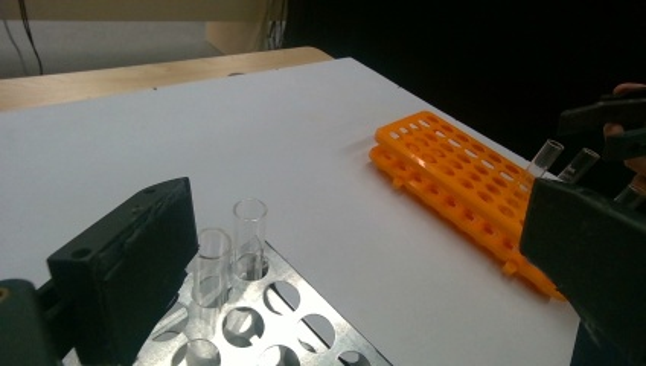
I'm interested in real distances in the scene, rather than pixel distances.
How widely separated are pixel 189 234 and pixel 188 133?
1.006 ft

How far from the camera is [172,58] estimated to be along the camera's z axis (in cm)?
187.9

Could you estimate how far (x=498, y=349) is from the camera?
0.843ft

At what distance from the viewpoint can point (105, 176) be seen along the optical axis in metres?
0.287

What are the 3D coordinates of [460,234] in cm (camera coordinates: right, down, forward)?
(14.5, 5.4, 34.8)

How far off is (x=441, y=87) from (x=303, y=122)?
2.942 feet

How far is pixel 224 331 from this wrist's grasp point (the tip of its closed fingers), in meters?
0.089

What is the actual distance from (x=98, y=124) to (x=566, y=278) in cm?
39.4

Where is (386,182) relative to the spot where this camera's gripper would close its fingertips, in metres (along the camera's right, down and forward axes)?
(0.063, -0.003, 0.272)

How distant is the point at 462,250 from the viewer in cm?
33.1

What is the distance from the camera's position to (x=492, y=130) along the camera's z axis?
42.20 inches

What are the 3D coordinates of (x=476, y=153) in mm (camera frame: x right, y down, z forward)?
(180, -35, 387)

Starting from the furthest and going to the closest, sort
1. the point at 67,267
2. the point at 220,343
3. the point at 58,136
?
the point at 58,136
the point at 220,343
the point at 67,267

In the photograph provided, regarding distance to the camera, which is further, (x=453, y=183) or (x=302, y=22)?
(x=302, y=22)

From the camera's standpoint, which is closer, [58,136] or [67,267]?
[67,267]

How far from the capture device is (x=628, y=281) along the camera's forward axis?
0.061 metres

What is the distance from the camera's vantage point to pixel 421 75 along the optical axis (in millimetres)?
1221

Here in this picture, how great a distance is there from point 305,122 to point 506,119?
33.68 inches

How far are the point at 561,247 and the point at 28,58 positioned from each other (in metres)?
1.716

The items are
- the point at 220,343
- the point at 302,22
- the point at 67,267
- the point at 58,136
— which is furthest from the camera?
the point at 302,22

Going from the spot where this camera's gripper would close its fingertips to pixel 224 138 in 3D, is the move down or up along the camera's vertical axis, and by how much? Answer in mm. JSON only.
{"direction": "up", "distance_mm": 52}

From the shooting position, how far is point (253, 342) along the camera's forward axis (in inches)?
5.68

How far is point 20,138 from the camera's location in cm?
29.5

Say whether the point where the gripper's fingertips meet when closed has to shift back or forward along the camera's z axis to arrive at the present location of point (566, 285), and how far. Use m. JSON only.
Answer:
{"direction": "back", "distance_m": 0.037}

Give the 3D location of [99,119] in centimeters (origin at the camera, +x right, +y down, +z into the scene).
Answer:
(-23.2, -6.6, 34.1)

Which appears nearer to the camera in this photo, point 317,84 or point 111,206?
point 111,206

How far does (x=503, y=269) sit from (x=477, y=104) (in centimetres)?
91.8
